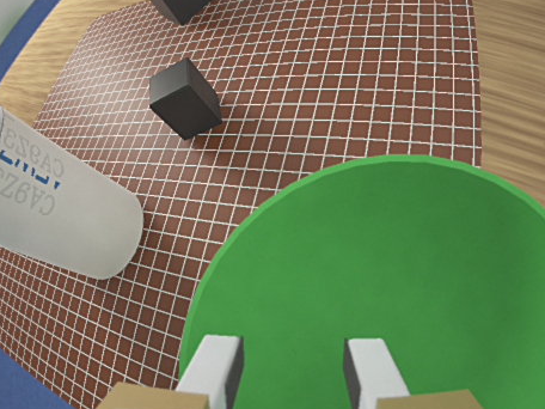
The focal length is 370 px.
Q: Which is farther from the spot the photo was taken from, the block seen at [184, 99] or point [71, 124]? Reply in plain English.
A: Between the block seen at [184, 99] and point [71, 124], the object deeper in the scene is point [71, 124].
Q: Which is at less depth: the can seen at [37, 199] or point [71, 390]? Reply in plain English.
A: Of the can seen at [37, 199] and point [71, 390], nearest the camera position is the can seen at [37, 199].
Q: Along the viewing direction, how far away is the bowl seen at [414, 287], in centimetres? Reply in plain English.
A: The depth of the bowl seen at [414, 287] is 16.0cm.
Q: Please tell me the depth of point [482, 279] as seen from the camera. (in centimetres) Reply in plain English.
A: The depth of point [482, 279] is 14.1cm.
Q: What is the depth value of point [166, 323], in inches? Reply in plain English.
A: Point [166, 323] has a depth from the camera of 8.1in.
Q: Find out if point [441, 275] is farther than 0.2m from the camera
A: no
